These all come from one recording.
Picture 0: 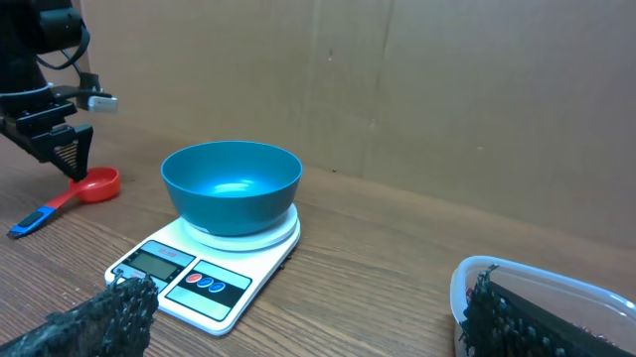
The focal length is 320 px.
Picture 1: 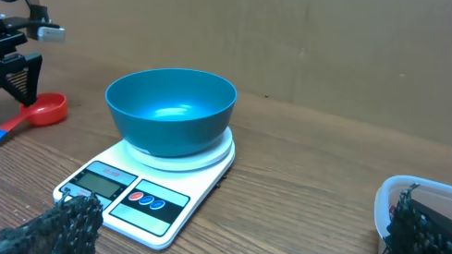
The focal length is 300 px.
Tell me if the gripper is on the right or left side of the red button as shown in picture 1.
right

